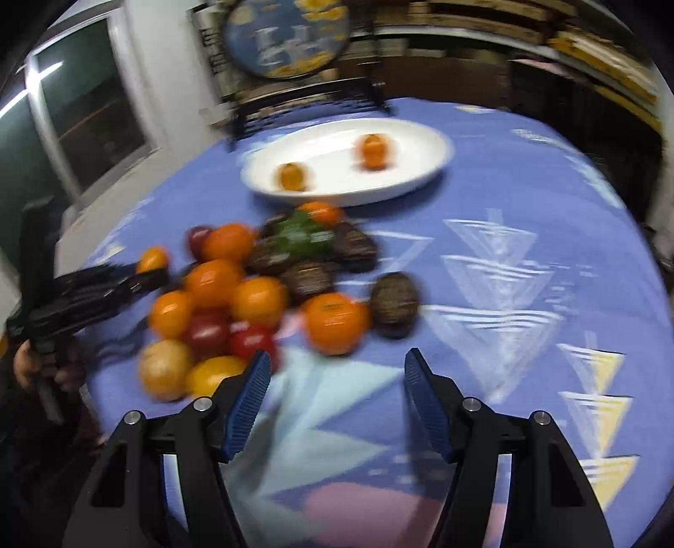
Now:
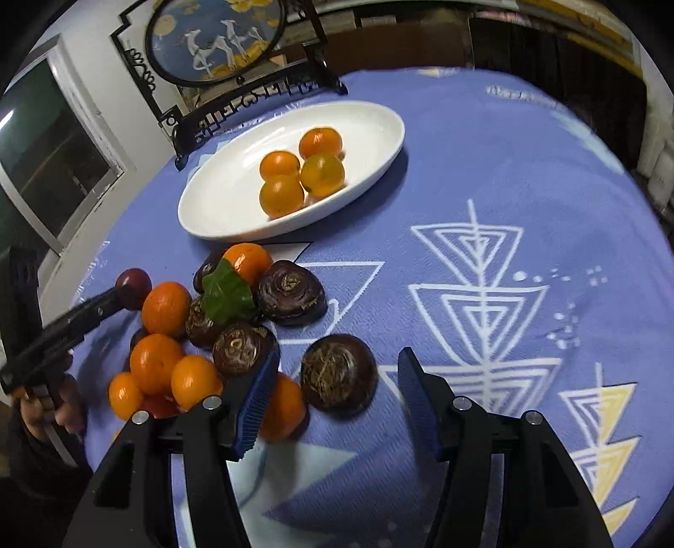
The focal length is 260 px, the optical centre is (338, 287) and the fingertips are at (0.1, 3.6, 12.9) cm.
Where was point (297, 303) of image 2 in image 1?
[359, 251]
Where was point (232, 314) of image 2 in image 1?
[303, 252]
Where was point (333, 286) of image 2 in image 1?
[383, 248]
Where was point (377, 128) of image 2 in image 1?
[424, 143]
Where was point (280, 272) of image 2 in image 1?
[345, 228]
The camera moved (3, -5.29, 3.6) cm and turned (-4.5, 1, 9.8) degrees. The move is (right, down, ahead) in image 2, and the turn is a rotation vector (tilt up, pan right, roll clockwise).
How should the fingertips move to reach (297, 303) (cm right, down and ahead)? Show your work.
In image 1: (359, 251)
Lens distortion: small
Without the rotation = (359, 251) rotated by (4.5, -1, -9.8) degrees = (346, 227)
Disparity in y = 227 - 303 = -76 px
Pixels from centre = 227 - 287 = -60 px
Depth = (focal length × move down - pixels from centre × move ahead) / disparity = (260 × (-5.29) - (-60) × 3.6) / (-76) = (-1375.4 - (-216)) / (-76) = -1159.4 / (-76) = 15.3 cm
Right of the camera = (x - centre x) × depth / focal length = (297 - 338) × 15.3 / 260 = -2.4 cm
Down from the camera = (y - centre y) × depth / focal length = (303 - 287) × 15.3 / 260 = 0.9 cm
Offset = (right, down, depth) - fingertips = (-2.4, 0.9, 15.3) - (0.1, 3.6, 12.9) = (-2.5, -2.7, 2.4) cm
If I closed now, would that point be between the fingertips? no
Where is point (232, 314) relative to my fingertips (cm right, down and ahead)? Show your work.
In image 1: (303, 252)
Lens distortion: small
Without the rotation = (303, 252) rotated by (4.5, -1, -9.8) degrees = (291, 238)
Disparity in y = 238 - 314 = -76 px
Pixels from centre = 238 - 287 = -49 px
Depth = (focal length × move down - pixels from centre × move ahead) / disparity = (260 × (-5.29) - (-49) × 3.6) / (-76) = (-1375.4 - (-176.4)) / (-76) = -1199 / (-76) = 15.8 cm
Right of the camera ≈ -6.9 cm
Down from the camera ≈ 1.7 cm
Offset = (right, down, depth) - fingertips = (-6.9, 1.7, 15.8) - (0.1, 3.6, 12.9) = (-7.0, -1.9, 2.9) cm
If I closed now, would that point be between the fingertips? no
